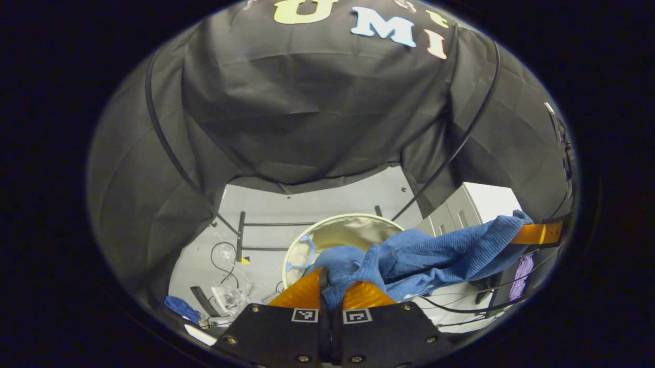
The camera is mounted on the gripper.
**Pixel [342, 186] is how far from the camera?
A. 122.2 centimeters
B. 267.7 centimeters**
A. 122.2 centimeters

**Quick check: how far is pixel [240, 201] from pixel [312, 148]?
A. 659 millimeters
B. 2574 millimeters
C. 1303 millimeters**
A. 659 millimeters

